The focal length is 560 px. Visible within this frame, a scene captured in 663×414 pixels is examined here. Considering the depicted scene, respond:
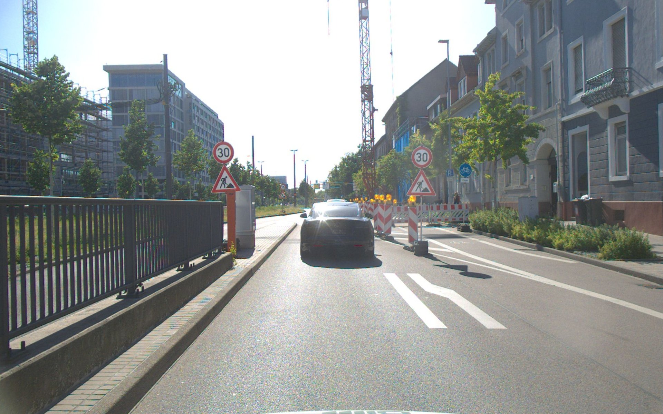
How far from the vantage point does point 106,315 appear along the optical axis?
16.5ft

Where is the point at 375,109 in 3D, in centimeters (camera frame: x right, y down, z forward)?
(446, -1025, 6391)

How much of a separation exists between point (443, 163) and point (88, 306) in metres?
30.5

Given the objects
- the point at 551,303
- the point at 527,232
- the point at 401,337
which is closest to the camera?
the point at 401,337

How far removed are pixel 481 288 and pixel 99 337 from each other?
7147 millimetres

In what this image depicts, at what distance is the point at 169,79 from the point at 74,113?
604 inches

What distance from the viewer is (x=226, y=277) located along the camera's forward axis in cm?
985

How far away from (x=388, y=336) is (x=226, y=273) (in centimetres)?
474

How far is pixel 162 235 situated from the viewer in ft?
23.5

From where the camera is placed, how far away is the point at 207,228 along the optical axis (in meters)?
9.91

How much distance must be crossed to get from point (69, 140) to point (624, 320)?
17717mm

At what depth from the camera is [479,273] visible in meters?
11.8

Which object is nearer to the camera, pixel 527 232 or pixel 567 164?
pixel 527 232

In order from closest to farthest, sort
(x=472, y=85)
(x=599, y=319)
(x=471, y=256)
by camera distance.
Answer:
(x=599, y=319) < (x=471, y=256) < (x=472, y=85)

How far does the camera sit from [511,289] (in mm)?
9893

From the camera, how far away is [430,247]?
56.8 feet

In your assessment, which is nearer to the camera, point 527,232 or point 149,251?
point 149,251

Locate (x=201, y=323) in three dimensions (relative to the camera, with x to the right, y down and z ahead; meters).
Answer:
(-1.57, 1.32, 6.46)

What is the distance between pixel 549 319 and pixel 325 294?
3.55 m

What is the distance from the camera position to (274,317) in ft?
24.9

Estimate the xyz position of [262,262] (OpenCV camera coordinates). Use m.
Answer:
(-1.73, 1.32, 13.04)

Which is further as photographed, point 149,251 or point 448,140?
point 448,140

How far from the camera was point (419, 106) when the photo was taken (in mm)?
77233
